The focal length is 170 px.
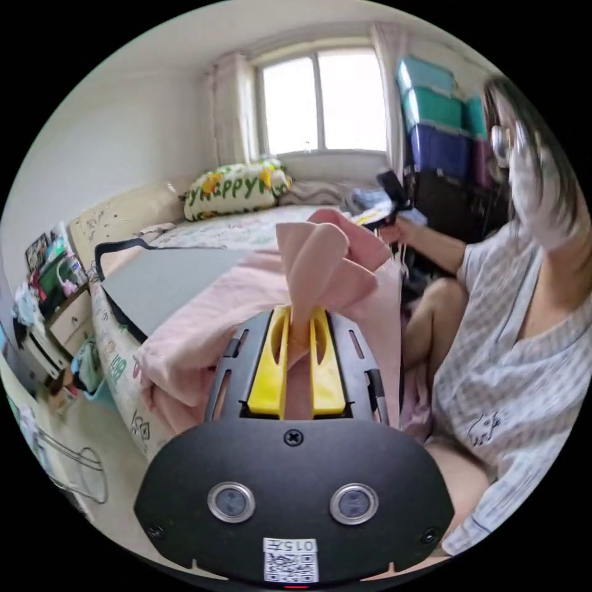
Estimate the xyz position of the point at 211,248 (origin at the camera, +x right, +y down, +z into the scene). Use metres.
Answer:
(-0.523, -0.325, 0.926)

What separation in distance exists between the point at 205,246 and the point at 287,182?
54.50 inches

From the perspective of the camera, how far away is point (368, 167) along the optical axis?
1.627 meters

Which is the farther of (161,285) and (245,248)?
(245,248)

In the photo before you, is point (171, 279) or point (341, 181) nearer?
point (171, 279)

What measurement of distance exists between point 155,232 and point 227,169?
1154 millimetres

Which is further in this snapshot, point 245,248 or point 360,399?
point 245,248

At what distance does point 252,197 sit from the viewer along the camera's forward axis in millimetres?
1654

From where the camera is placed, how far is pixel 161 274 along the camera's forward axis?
2.403 feet

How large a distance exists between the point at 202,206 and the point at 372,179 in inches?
82.65

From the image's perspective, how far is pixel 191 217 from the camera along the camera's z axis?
183.0cm

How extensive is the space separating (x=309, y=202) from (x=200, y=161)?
227.5 cm

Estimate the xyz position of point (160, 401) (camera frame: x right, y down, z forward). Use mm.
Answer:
(-283, 203, 250)

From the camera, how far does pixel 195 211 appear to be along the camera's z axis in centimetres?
177.2

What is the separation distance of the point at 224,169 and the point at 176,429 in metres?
2.508

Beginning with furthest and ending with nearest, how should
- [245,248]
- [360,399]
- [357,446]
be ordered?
[245,248] > [360,399] > [357,446]

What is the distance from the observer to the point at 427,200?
100.2cm

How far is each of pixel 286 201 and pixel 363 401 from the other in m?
2.176

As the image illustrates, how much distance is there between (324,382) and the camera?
0.071 meters

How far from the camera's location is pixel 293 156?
1.874 metres

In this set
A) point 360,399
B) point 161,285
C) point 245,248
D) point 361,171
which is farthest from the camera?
point 361,171

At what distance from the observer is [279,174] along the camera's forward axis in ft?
5.462

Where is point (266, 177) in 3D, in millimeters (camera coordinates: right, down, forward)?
(-347, -1349, 1569)
